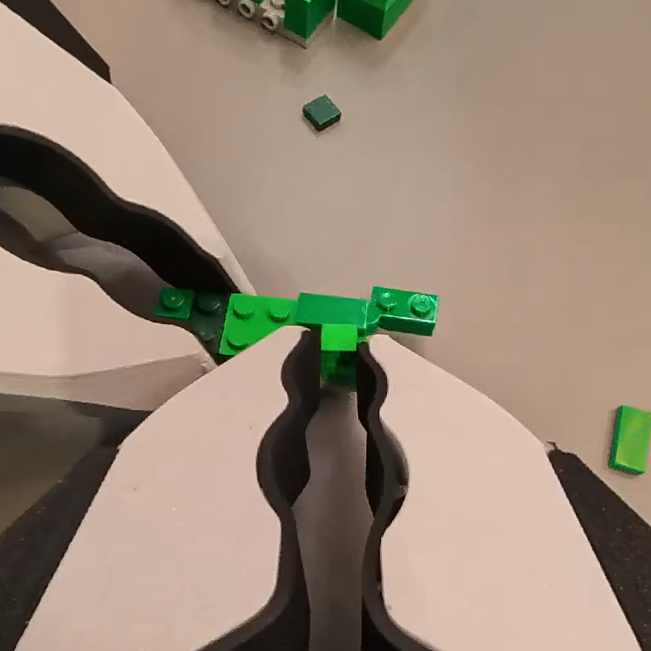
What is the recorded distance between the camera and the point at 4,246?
0.378 ft

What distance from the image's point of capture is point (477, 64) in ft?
0.682

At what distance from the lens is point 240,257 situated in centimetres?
17.7

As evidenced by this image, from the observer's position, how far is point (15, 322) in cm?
11.2

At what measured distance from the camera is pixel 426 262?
0.591 ft

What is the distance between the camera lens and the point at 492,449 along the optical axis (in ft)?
0.307

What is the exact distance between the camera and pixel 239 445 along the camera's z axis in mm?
94

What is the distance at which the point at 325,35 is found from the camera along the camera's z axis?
20.8cm
